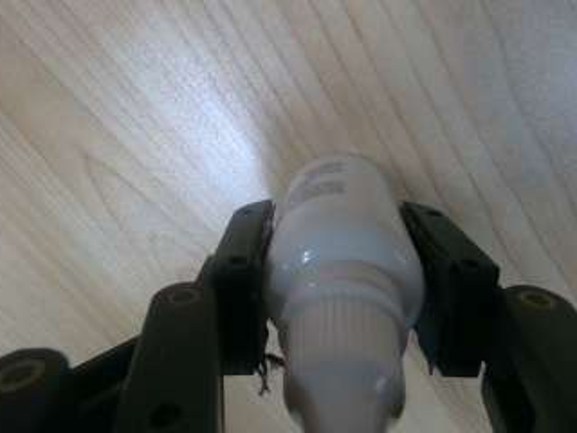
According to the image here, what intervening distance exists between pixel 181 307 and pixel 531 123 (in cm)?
9.9

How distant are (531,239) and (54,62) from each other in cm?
14.7

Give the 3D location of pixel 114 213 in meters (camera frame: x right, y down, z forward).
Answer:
(-0.056, -0.001, 0.126)

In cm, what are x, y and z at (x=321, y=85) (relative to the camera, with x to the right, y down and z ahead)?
(0.9, -3.5, 10.5)

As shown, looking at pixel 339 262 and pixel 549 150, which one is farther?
pixel 549 150

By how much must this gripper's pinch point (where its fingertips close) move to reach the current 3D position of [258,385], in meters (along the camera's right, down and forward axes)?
(-0.022, 0.054, 0.033)

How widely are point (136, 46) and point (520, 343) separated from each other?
0.111 meters

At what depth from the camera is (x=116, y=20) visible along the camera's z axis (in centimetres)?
10.4

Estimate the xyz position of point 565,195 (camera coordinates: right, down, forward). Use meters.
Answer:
(0.079, -0.006, 0.110)

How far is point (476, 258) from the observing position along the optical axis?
74mm

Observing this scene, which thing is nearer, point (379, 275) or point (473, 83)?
point (379, 275)

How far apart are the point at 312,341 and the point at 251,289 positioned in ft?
0.063

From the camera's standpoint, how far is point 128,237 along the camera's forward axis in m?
0.129

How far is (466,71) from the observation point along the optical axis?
10.0cm

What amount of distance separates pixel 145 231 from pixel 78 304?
42mm

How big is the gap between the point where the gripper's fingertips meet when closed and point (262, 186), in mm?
26

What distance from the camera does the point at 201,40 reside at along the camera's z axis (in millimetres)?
103

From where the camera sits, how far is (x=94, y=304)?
141mm

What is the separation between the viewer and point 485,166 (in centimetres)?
10.9

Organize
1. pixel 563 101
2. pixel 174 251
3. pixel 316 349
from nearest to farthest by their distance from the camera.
1. pixel 316 349
2. pixel 563 101
3. pixel 174 251

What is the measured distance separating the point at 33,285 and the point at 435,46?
151 mm

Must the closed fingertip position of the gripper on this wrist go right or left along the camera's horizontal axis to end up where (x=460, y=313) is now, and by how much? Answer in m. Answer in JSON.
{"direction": "right", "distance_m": 0.022}

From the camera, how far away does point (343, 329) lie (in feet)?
0.202

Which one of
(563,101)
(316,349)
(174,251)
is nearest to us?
(316,349)

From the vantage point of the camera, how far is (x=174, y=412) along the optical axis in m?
0.051

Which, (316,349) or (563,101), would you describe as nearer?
(316,349)

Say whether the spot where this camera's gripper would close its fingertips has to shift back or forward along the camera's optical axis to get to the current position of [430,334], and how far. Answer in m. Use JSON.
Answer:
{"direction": "back", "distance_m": 0.030}
